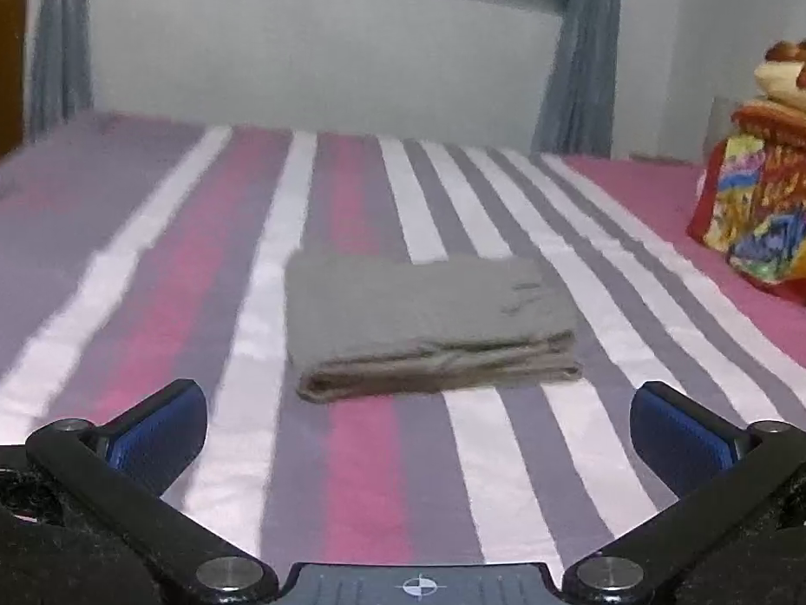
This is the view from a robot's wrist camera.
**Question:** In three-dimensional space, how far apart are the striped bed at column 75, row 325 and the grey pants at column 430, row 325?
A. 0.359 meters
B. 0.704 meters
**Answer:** A

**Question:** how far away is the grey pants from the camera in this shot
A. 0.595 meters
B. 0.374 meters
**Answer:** A

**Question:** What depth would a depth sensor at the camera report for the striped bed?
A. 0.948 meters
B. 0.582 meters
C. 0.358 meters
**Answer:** B

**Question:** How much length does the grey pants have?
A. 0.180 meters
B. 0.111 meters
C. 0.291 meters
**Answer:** C

